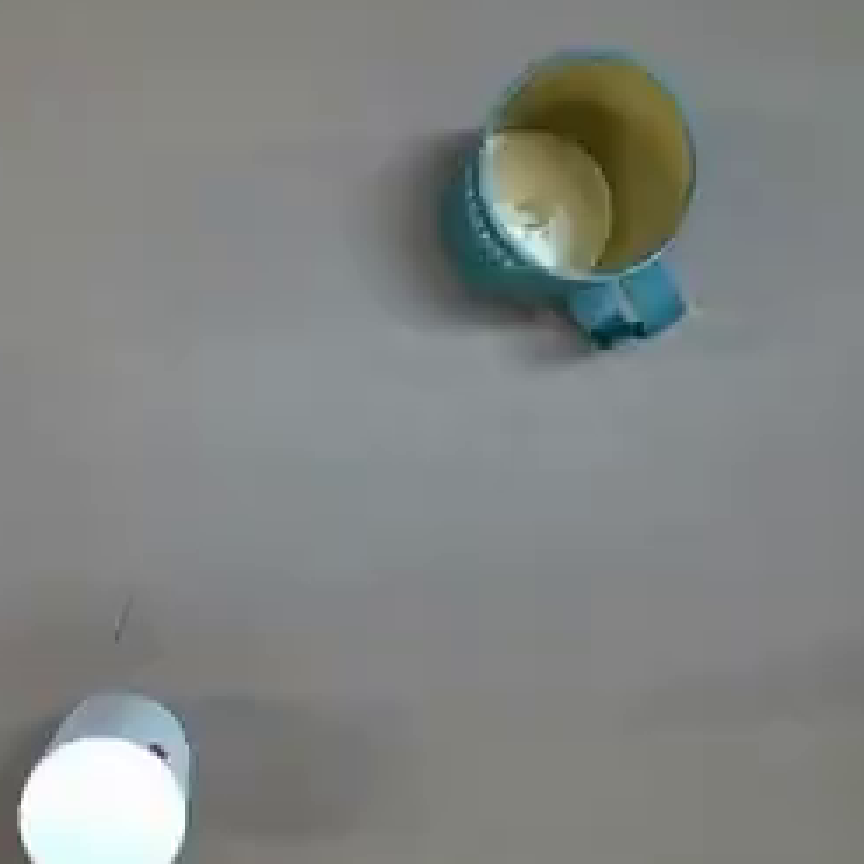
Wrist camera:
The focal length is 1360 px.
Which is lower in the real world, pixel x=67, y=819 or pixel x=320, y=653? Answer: pixel x=320, y=653
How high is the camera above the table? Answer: approx. 576 millimeters
